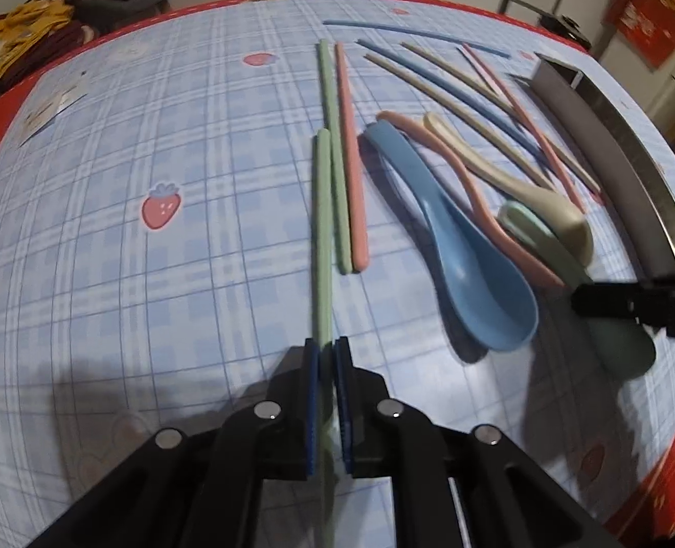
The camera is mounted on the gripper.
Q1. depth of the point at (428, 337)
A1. Approximately 137 mm.

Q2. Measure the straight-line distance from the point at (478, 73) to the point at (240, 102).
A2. About 229 mm, straight-line.

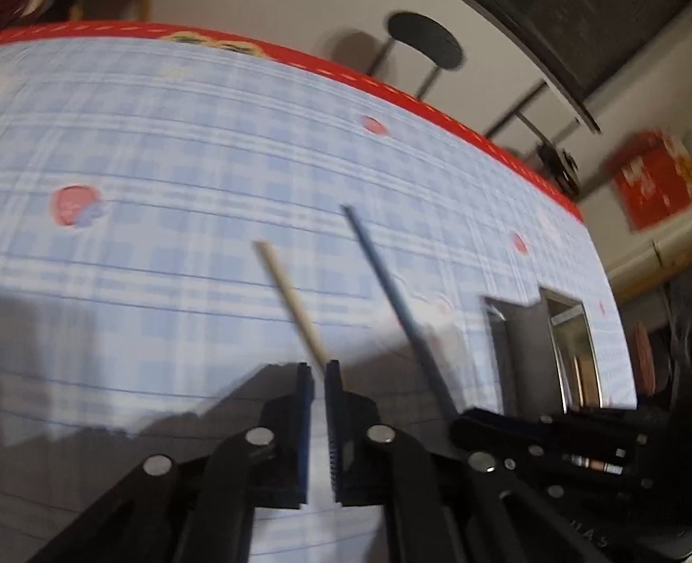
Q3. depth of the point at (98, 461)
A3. Approximately 78 mm.

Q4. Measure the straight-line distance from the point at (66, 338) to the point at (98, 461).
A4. About 49 mm, straight-line.

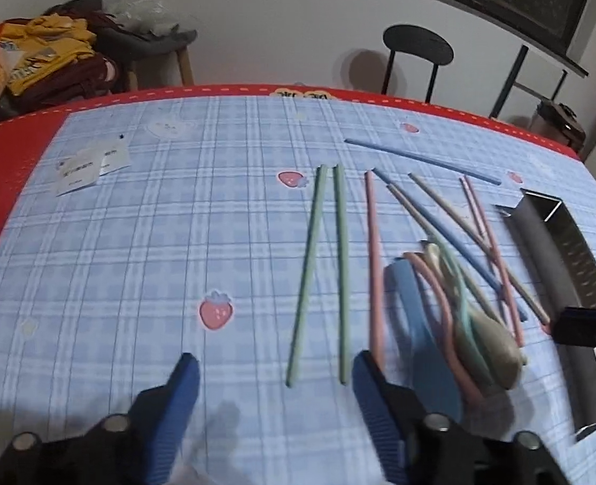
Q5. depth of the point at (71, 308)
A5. Approximately 212 mm.

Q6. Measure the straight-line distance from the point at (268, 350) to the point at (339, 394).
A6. About 58 mm, straight-line.

